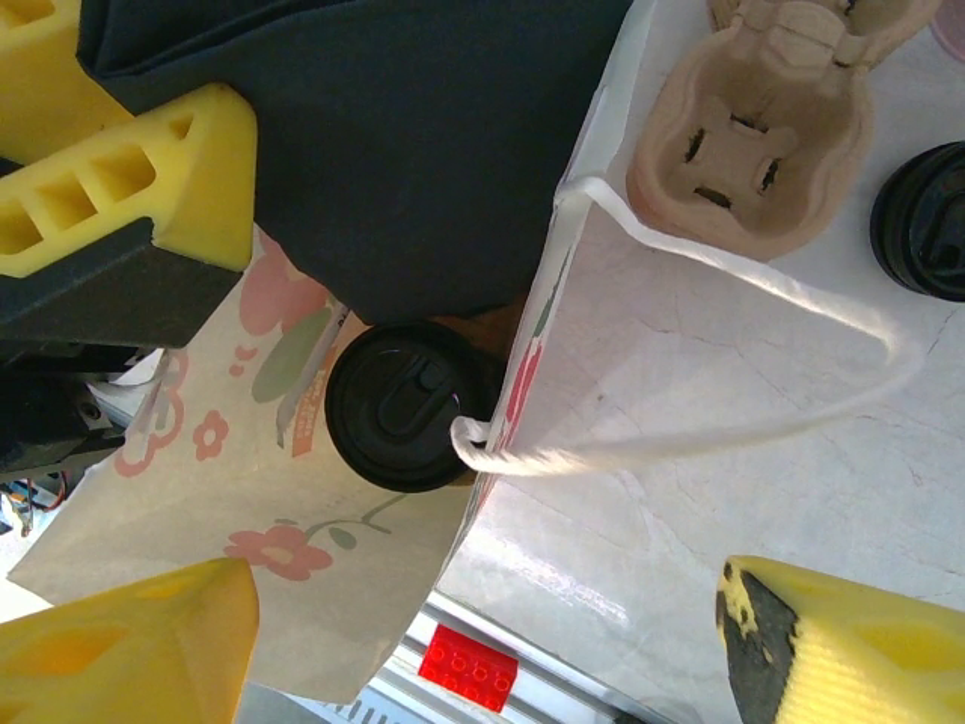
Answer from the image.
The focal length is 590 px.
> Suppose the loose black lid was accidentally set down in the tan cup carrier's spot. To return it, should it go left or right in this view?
right
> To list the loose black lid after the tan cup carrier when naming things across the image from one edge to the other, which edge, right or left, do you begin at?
left
